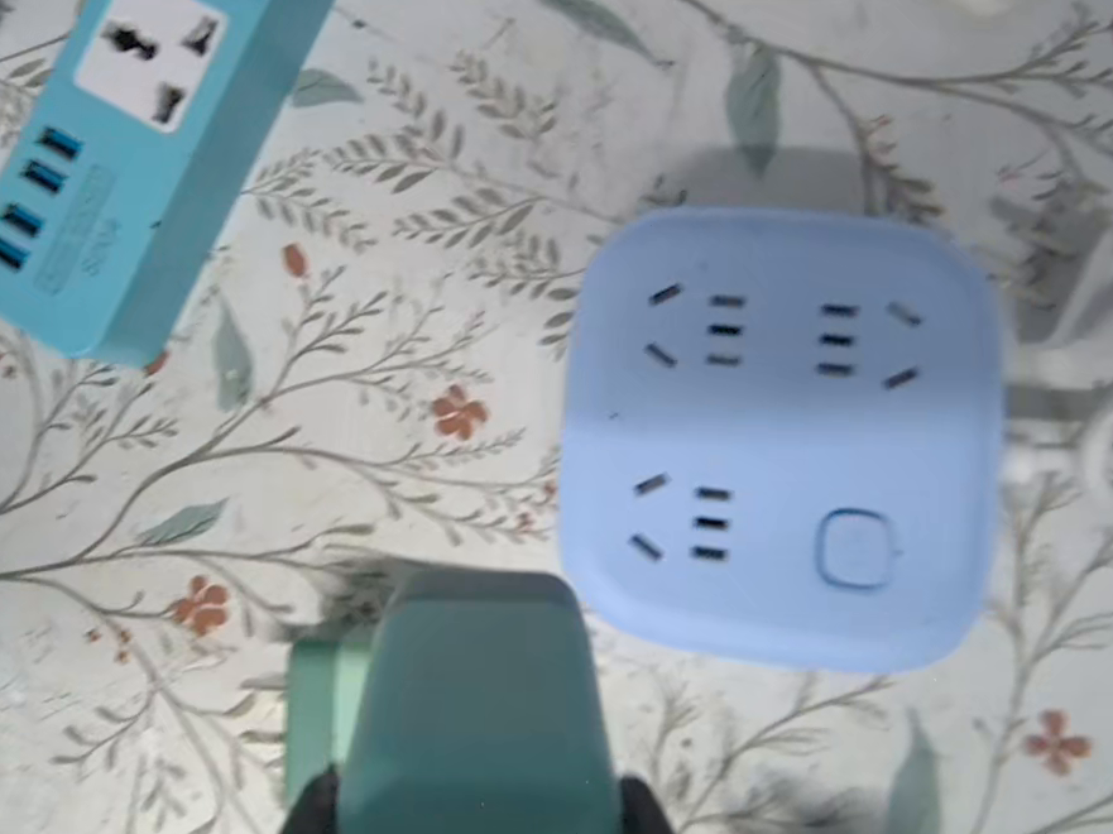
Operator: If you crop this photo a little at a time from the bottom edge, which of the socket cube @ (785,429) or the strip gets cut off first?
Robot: the socket cube
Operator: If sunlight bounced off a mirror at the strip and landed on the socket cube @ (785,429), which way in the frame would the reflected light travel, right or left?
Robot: right
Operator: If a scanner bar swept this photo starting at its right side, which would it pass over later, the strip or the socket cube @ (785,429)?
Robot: the strip
